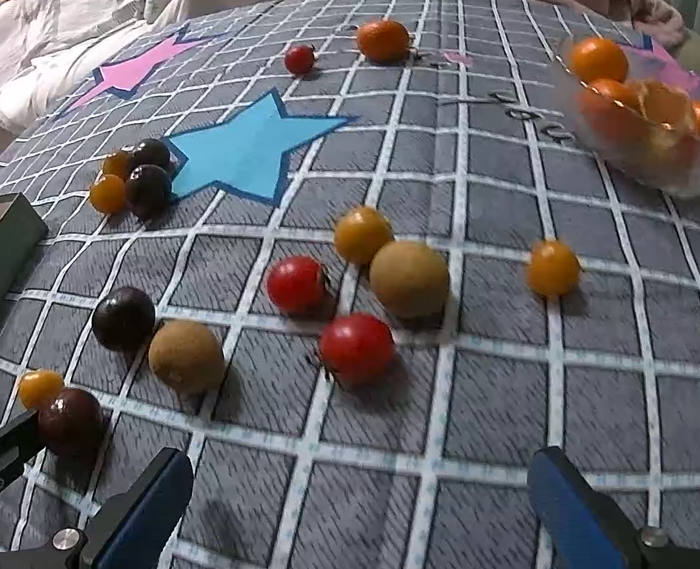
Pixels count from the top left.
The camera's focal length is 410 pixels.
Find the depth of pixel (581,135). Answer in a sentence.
The range from the camera to pixel (581,135) is 18.9 cm.
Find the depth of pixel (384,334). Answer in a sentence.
The range from the camera to pixel (384,334) is 12.1 cm.
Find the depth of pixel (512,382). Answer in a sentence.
The range from the camera to pixel (512,382) is 12.2 cm.
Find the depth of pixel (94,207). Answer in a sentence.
The range from the camera to pixel (94,207) is 20.2 cm.
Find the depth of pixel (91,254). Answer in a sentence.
The range from the camera to pixel (91,254) is 18.9 cm.
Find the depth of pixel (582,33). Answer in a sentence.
The range from the camera to pixel (582,33) is 32.3 cm.
